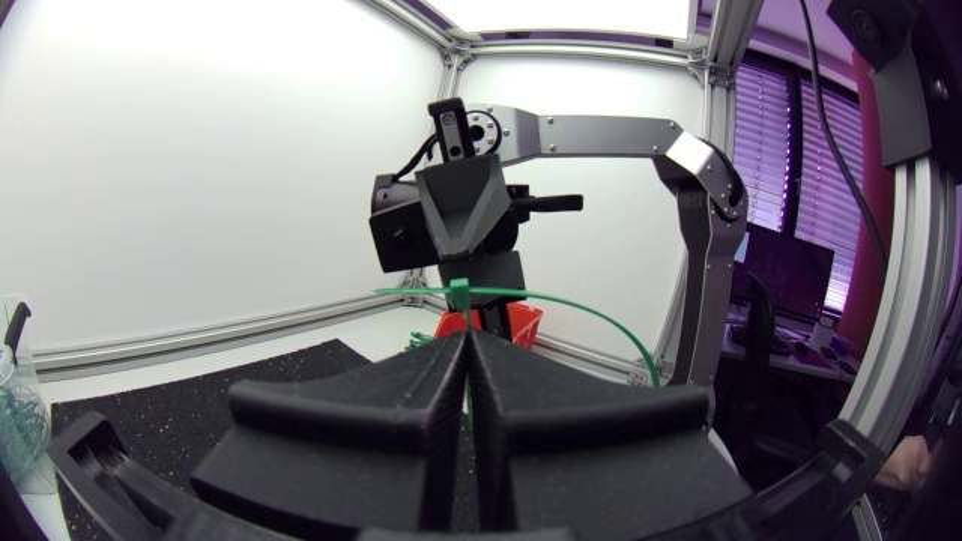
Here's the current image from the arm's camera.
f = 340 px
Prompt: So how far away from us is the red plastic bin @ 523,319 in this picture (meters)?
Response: 0.728 m

